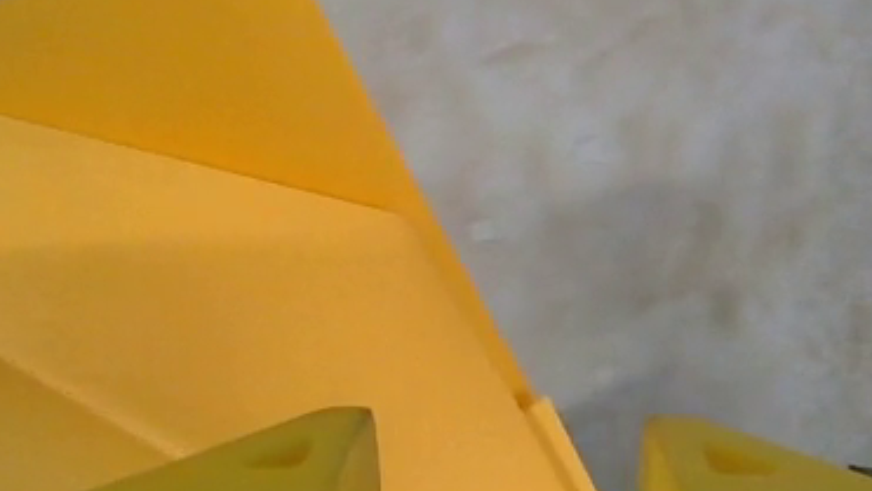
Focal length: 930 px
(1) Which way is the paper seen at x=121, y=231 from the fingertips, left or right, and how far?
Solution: Left: 2.4 inches.
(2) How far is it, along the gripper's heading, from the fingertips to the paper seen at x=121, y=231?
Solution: ~2.0 inches.
